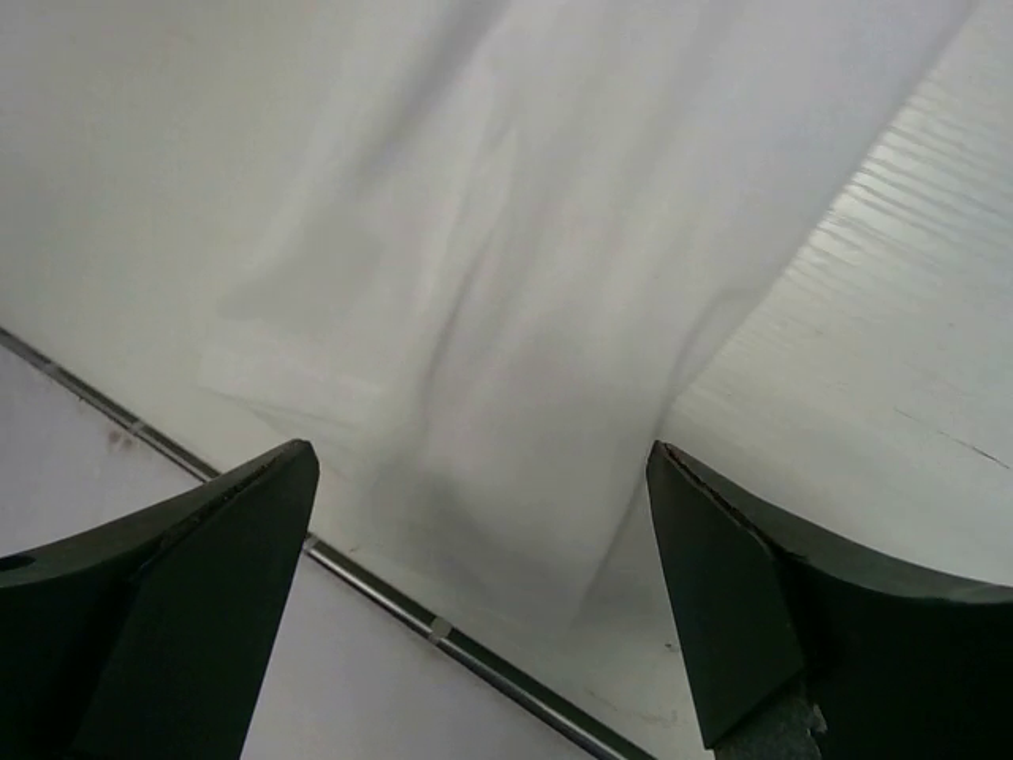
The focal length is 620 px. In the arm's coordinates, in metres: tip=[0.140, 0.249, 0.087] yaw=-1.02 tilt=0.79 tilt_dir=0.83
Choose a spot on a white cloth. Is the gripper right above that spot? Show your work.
White cloth: at (546, 197)
Spot straight below the gripper: (546, 409)
Gap right in the picture ≈ 0.001 m
Gap up in the picture ≈ 0.072 m
Picture right, in the arm's axes = (cos(yaw), sin(yaw)) = (cos(-1.02), sin(-1.02)) = (0.523, -0.852)
Picture up, in the arm's axes = (-sin(yaw), cos(yaw)) = (0.852, 0.523)
Move = gap right × picture right + gap up × picture up = 0.001 × (0.523, -0.852) + 0.072 × (0.852, 0.523) = (0.062, 0.037) m
Target = tip + move = (0.140, 0.249) + (0.062, 0.037) = (0.202, 0.286) m
Length of the move = √(0.062² + 0.037²) = 0.072 m
Lined up (within 0.02 m)? 0.072 ≥ 0.02, so no
